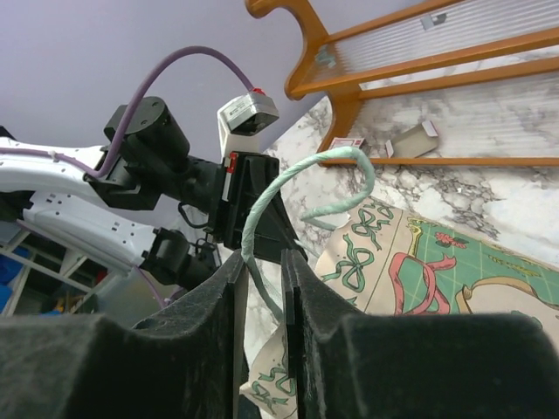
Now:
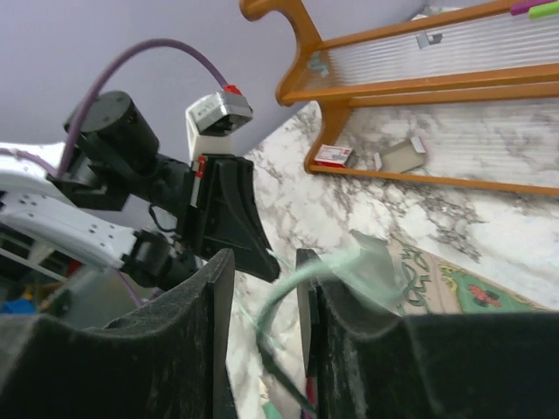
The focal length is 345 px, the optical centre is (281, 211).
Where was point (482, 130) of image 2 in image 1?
[495, 109]
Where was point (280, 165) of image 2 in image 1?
[294, 161]
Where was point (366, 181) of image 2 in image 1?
[379, 169]
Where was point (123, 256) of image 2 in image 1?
[143, 252]
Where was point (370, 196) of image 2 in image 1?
[384, 184]
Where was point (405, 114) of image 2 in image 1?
[416, 101]
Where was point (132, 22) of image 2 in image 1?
[146, 31]
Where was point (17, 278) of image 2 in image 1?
[50, 292]
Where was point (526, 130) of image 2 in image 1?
[541, 105]
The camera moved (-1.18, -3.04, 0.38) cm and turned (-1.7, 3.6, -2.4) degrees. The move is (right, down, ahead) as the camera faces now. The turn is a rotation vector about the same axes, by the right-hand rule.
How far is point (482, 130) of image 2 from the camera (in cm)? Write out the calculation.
Match in image 1: (495, 109)
Lens distortion: small
Without the rotation = (495, 109) rotated by (1.7, -3.6, 2.4) degrees = (472, 110)
Shift in y = 110 − 130 = -20 px
Pixels from centre = 110 − 211 = -101 px
Depth = (focal length × move down − pixels from centre × move ahead) ÷ shift = (345 × (-3.04) − (-101) × 0.38) ÷ (-20) = (-1048.8 − (-38.38)) ÷ (-20) = -1010.42 ÷ (-20) = 50.5 cm
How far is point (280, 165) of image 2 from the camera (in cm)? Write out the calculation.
Match in image 1: (294, 161)
Lens distortion: small
Without the rotation = (294, 161) rotated by (1.7, -3.6, 2.4) degrees = (275, 151)
Shift in y = 151 − 165 = -14 px
Pixels from centre = 151 − 211 = -60 px
Depth = (focal length × move down − pixels from centre × move ahead) ÷ shift = (345 × (-3.04) − (-60) × 0.38) ÷ (-14) = (-1048.8 − (-22.8)) ÷ (-14) = -1026 ÷ (-14) = 73.3 cm
